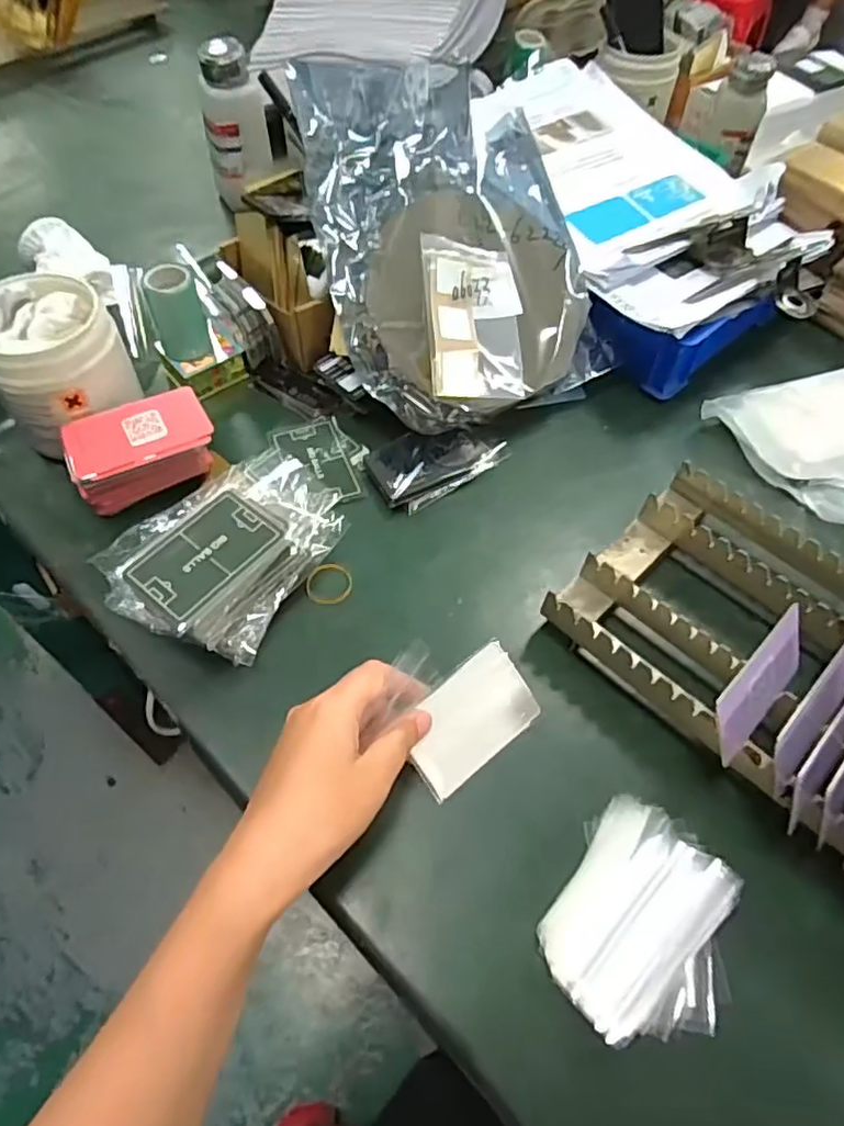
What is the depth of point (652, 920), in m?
0.33
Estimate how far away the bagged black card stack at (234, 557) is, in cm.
43.5
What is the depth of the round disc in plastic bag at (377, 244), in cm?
50.3
